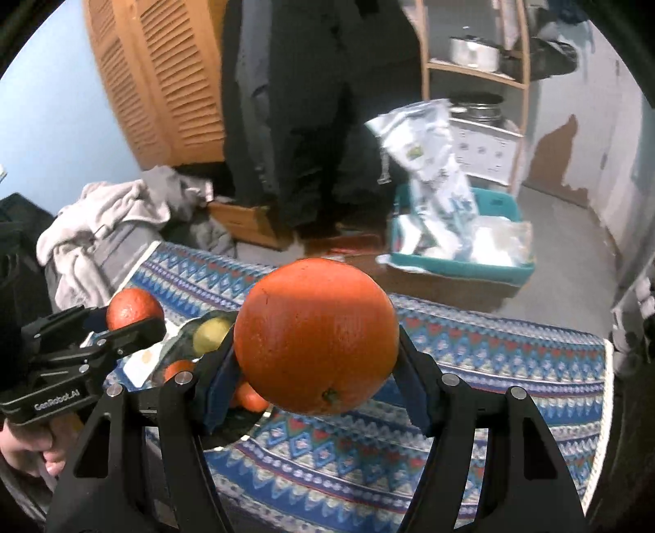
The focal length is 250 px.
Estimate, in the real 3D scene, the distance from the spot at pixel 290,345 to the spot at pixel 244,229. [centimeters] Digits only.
99.6
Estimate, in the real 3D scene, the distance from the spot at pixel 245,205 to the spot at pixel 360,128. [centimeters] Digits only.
40.9
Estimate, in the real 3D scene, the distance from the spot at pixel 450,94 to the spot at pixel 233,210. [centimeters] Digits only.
92.2
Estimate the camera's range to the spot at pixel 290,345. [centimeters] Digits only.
7.5
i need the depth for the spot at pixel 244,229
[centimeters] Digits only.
101.1
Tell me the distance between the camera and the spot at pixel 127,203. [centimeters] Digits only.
55.1
